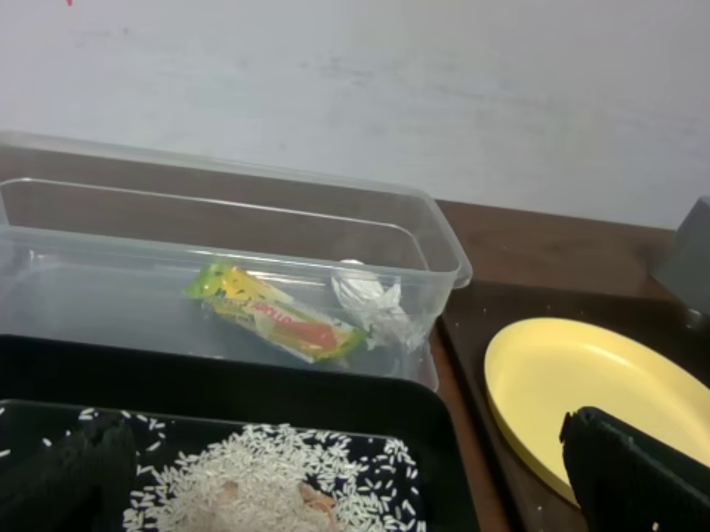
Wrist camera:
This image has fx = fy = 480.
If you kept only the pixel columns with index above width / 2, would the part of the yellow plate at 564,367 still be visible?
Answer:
yes
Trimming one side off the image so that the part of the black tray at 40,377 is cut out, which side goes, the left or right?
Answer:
left
